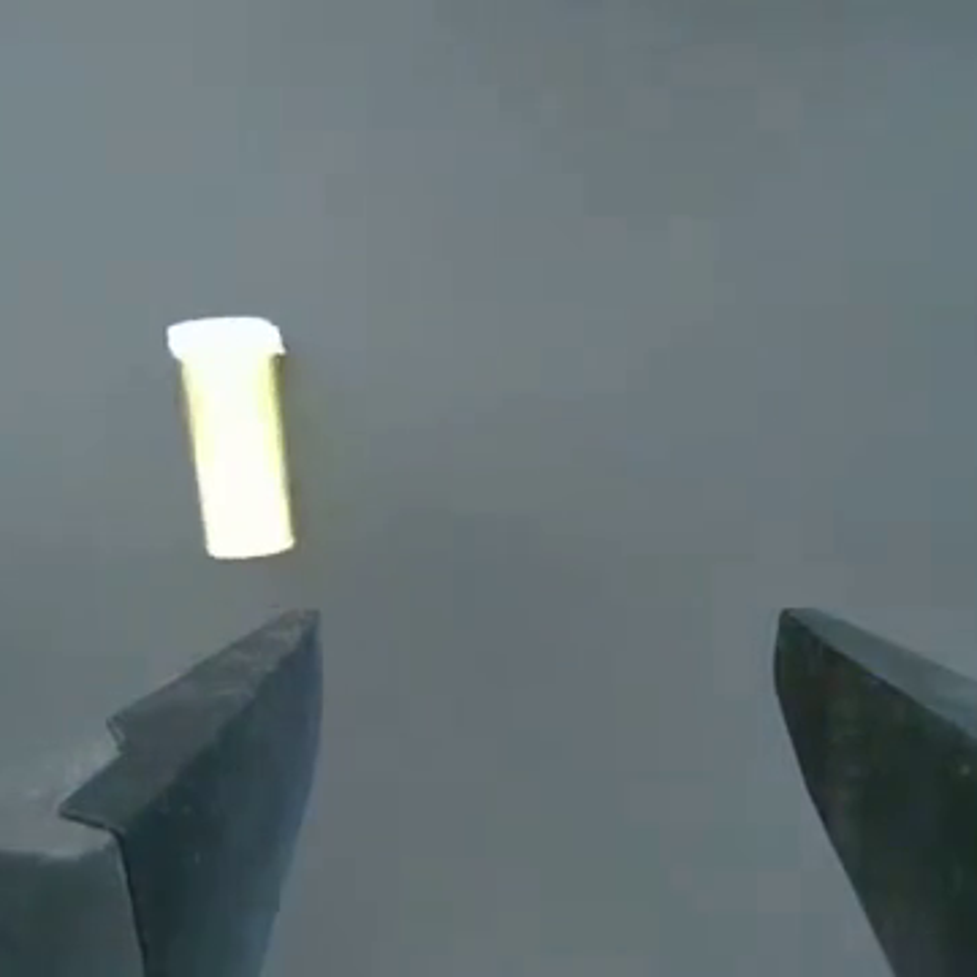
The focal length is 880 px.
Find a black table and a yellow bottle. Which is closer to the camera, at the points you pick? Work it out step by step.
Black table: at (888, 324), depth ≈ 26.7 cm
Yellow bottle: at (232, 438), depth ≈ 23.7 cm
Depths: 23.7 < 26.7
Closer to the camera: yellow bottle
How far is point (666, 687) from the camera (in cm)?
26.8
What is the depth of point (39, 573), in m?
0.250
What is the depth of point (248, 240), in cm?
25.0
